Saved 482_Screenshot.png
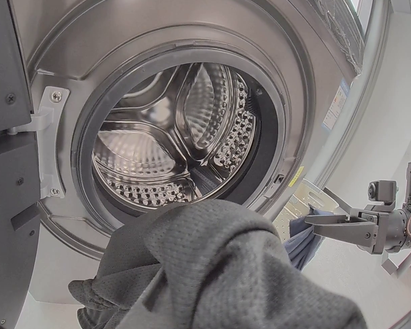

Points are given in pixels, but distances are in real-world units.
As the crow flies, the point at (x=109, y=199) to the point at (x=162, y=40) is 0.242 meters.
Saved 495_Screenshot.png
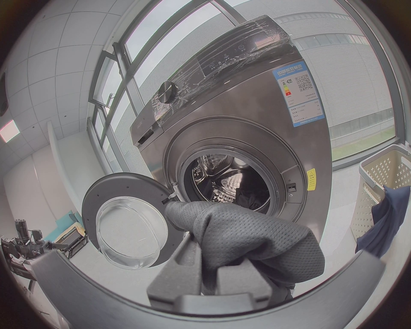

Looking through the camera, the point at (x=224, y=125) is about 0.234 meters away.
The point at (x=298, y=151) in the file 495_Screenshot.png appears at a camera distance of 0.179 meters.
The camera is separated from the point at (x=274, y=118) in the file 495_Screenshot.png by 0.178 meters.
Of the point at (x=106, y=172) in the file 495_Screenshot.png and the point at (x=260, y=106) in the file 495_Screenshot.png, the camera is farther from the point at (x=106, y=172) in the file 495_Screenshot.png.
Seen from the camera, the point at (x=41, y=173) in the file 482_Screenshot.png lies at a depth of 0.142 meters.
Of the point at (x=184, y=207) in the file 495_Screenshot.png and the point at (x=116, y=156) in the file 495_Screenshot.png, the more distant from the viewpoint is the point at (x=116, y=156) in the file 495_Screenshot.png.
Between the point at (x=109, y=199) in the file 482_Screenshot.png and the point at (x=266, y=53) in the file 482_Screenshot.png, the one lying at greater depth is the point at (x=109, y=199) in the file 482_Screenshot.png.
